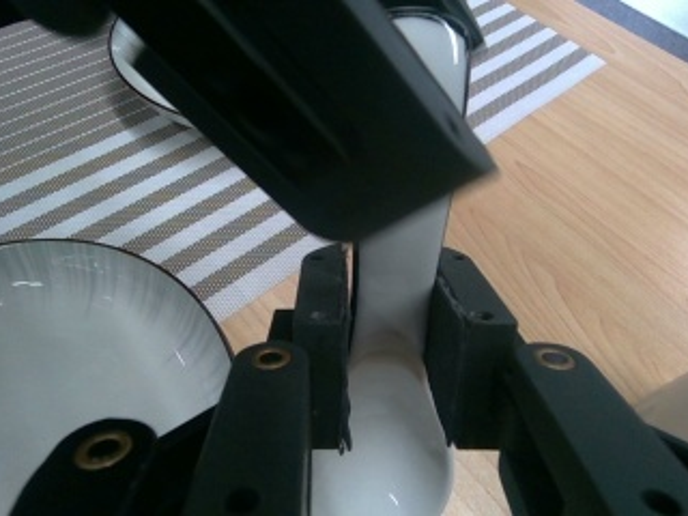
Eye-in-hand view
the surface at (183, 314) depth (from camera) (m) = 0.197
the surface at (583, 121) distance from the white ceramic spoon at (392, 323) (m) = 0.315
real distance the surface at (491, 102) to the surface at (603, 97) (m) = 0.090
est. distance the surface at (1, 263) to the surface at (678, 190) (m) = 0.384
the white ceramic spoon at (392, 323) observed depth (m) = 0.089
depth of the surface at (1, 263) (m) = 0.199
3D distance between the surface at (183, 314) and the surface at (684, 368) (m) = 0.246
farther item, the surface at (684, 368) vs the surface at (603, 97) = surface at (603, 97)
